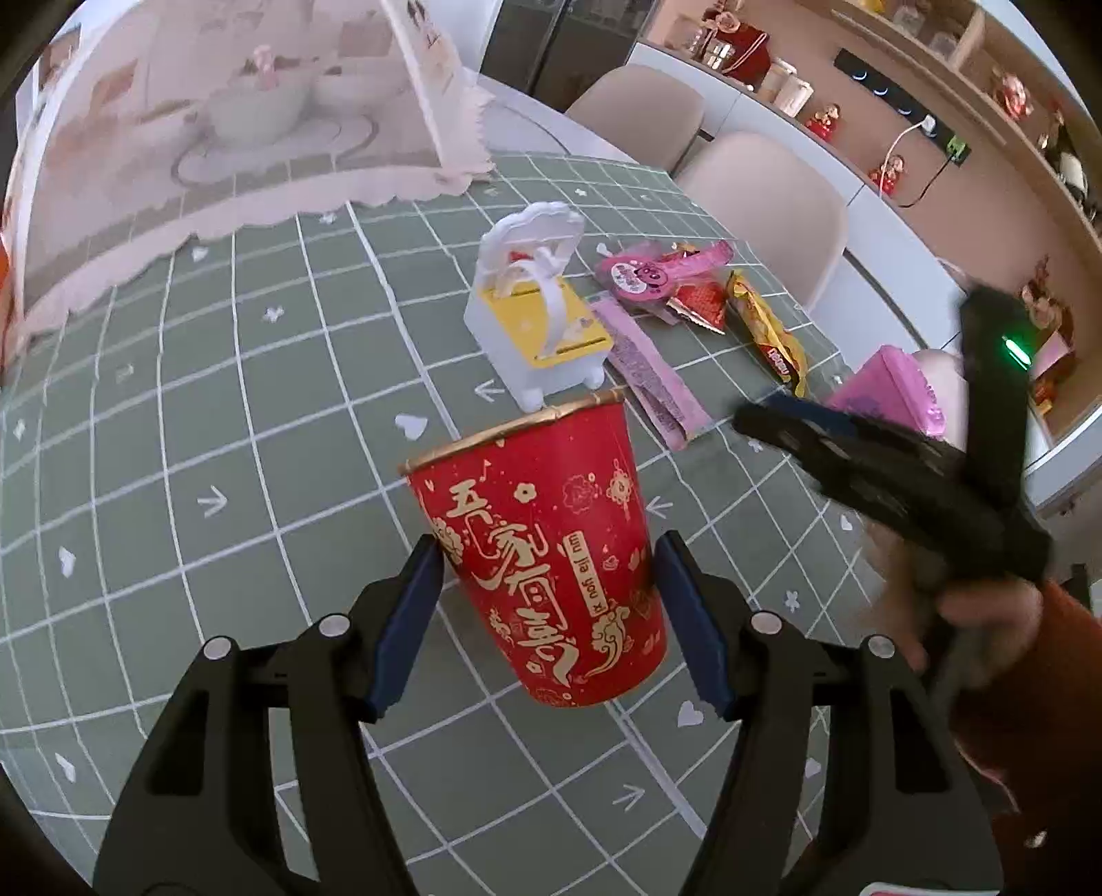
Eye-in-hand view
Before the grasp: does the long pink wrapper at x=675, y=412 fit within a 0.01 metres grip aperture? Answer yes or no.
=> no
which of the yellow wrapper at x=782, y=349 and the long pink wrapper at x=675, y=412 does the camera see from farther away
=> the yellow wrapper
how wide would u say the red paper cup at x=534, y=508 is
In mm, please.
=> 50 millimetres
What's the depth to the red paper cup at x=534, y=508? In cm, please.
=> 9.3 centimetres
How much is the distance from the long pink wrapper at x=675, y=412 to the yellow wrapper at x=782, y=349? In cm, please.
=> 12.8 centimetres
